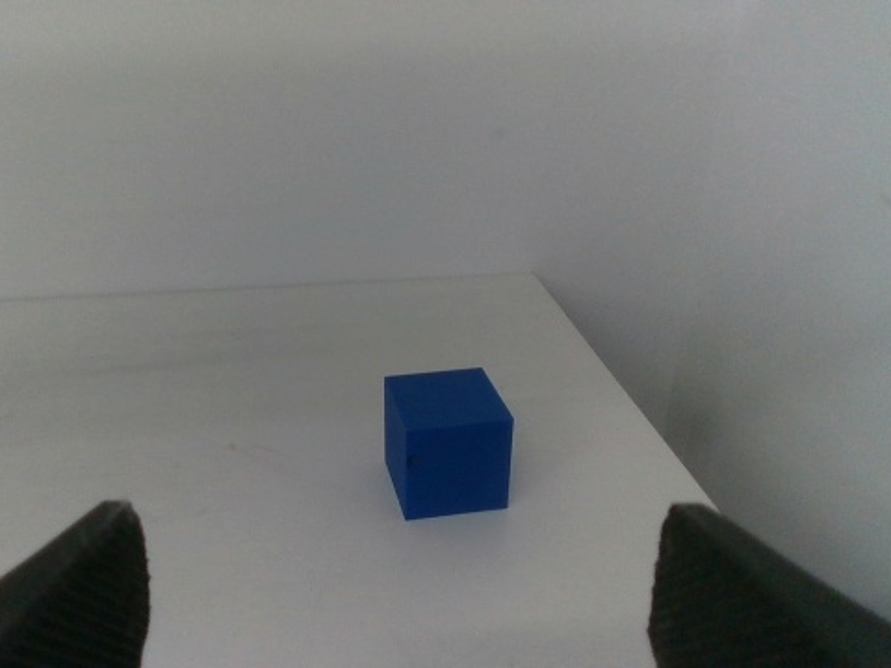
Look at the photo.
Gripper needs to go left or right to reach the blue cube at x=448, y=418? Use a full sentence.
In this image, the blue cube at x=448, y=418 sits on the gripper's right.
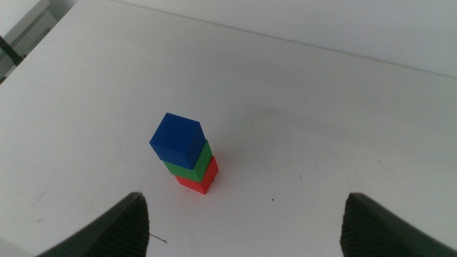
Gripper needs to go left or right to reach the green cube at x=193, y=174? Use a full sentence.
In this image, the green cube at x=193, y=174 sits on the gripper's left.
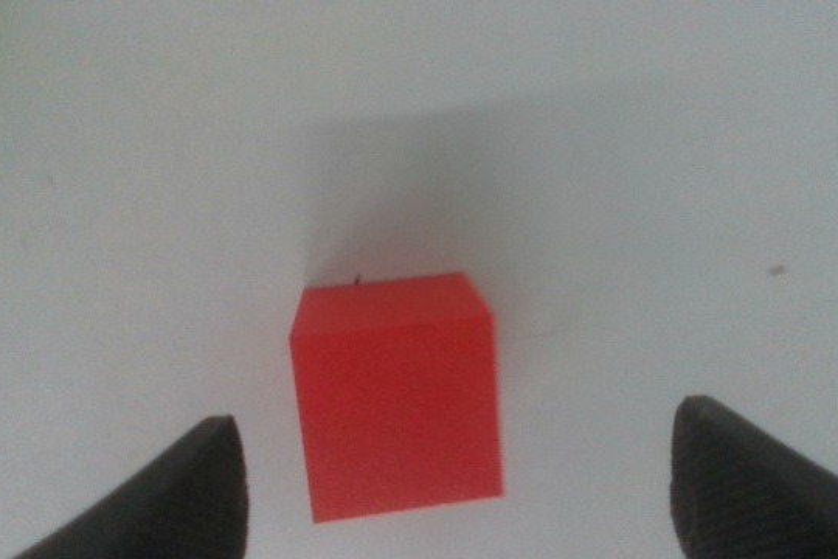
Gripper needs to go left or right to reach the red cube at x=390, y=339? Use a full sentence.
In this image, the red cube at x=390, y=339 sits on the gripper's left.
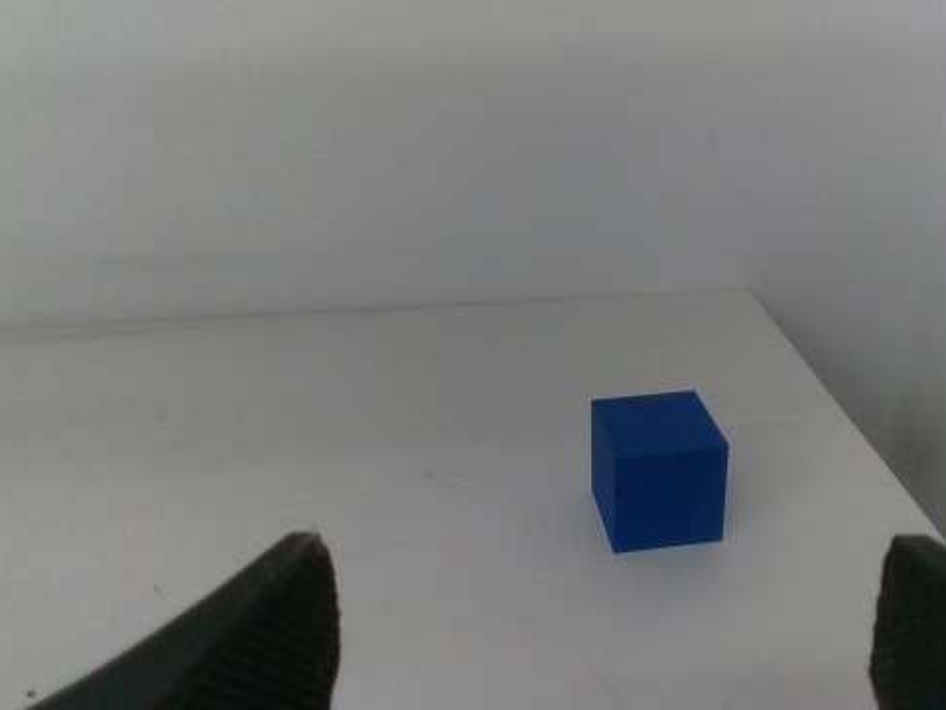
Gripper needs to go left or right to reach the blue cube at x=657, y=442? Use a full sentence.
In this image, the blue cube at x=657, y=442 sits on the gripper's right.
